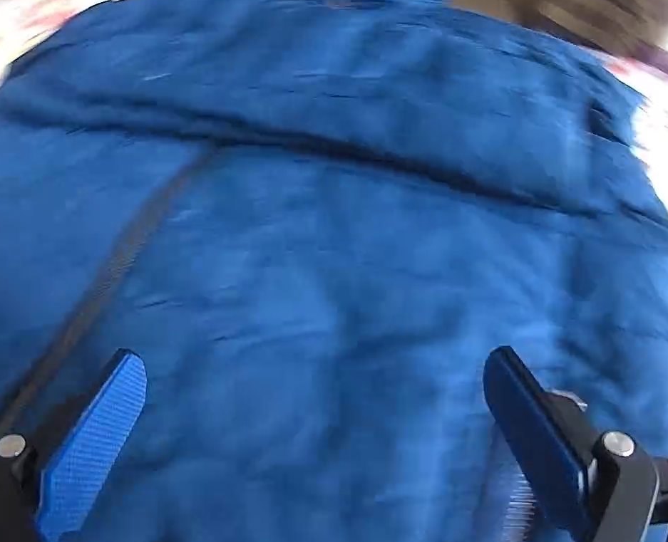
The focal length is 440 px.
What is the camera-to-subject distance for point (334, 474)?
0.13 metres

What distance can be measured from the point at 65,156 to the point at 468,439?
0.27m

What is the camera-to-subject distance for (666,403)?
0.13m

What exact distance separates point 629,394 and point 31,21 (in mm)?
679

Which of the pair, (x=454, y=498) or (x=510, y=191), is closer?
(x=454, y=498)

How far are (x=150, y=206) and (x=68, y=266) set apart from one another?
5.1 centimetres

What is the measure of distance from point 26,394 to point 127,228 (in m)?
0.09

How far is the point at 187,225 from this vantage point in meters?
0.19

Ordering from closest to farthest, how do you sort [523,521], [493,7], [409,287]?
[523,521]
[409,287]
[493,7]

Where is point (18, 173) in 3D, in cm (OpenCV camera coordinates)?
(-20.6, -6.0, 22.9)

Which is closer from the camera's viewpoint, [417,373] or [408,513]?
[408,513]

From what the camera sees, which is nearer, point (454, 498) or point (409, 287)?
point (454, 498)

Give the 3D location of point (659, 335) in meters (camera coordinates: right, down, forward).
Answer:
(0.141, 0.031, 0.151)

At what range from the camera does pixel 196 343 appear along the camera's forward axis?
0.16 metres

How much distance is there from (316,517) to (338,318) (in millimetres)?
75

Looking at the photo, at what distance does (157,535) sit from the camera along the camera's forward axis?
116 millimetres

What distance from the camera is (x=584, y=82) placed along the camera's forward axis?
0.863 feet

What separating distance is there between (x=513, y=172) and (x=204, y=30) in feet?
0.80

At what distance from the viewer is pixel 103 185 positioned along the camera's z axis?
217 millimetres

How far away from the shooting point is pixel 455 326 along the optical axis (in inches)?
6.51

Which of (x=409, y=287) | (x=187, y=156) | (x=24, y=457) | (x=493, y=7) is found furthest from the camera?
(x=493, y=7)

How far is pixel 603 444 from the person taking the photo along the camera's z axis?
69 millimetres

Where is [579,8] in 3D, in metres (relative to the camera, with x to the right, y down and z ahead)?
(0.474, -0.480, 0.626)
